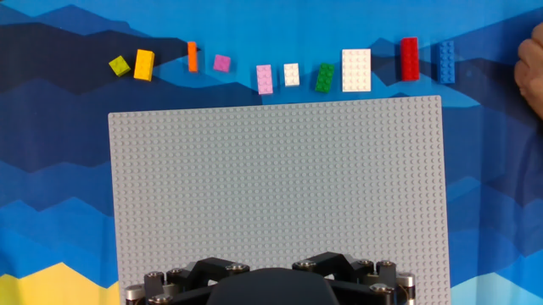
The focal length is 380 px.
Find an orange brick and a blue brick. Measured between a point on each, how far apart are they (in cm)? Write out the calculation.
Orange brick: pixel (193, 58), depth ≈ 43.5 cm
Blue brick: pixel (445, 70), depth ≈ 44.1 cm
Difference across the image ≈ 28.9 cm
Depth difference = 44.1 - 43.5 = 0.6 cm
Distance = sqrt(difference across the image^2 + depth difference^2) = sqrt(28.9^2 + 0.6^2) = 28.9 cm
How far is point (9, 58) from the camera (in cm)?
44.0
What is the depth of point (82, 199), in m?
0.45
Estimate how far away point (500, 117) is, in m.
0.45
